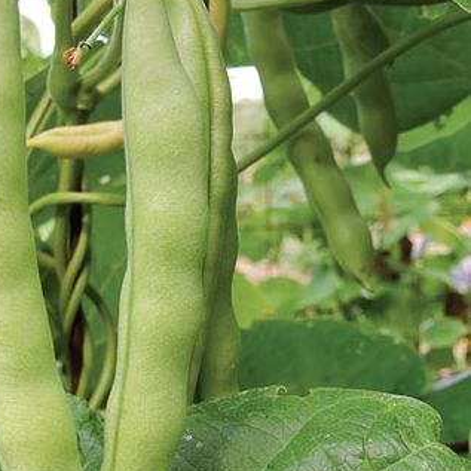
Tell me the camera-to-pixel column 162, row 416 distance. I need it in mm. 477 mm
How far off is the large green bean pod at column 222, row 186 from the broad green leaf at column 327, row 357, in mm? 334 mm
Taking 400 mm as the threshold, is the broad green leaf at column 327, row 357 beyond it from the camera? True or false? true
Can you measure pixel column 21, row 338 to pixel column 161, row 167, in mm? 56 mm
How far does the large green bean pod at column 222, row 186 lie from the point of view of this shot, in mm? 509 mm
